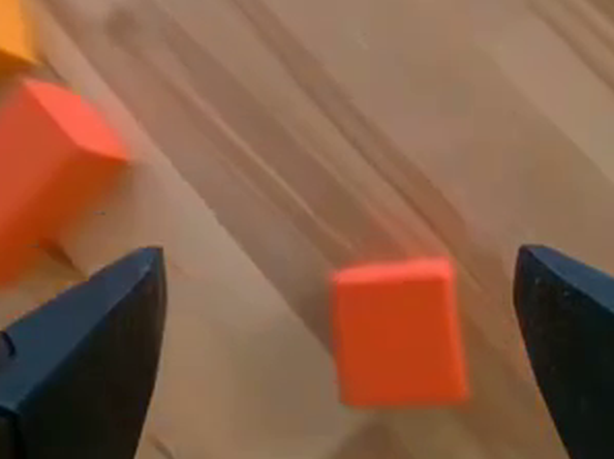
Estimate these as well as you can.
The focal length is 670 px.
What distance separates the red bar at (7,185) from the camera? approx. 18.0 cm
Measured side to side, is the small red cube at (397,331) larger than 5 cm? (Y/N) N
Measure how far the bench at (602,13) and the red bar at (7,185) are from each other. approx. 16.5 cm
